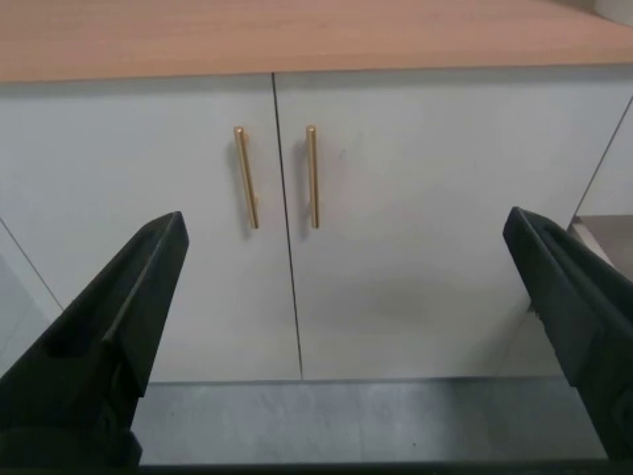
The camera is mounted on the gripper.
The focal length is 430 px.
### From this vantage point, how far off is point (628,170) in cm? Format: JSON
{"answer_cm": 56.0}

### point (296,411) vs point (547,166), which is further away
Format: JSON
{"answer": "point (296,411)"}

### What's the distance between point (547,166) and point (329,339) in cm? Format: JSON
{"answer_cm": 48.5}

### what is the distance from camera to point (445,325) minus the distance to point (332,20)
Answer in cm. Format: JSON
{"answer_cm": 24.7}

### Estimate how far from the lens point (115,221) is. Answer in cm. Format: JSON
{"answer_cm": 59.0}

### How far does point (329,339) lie from the point of view of this shot in cm? Format: JSON
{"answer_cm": 82.5}

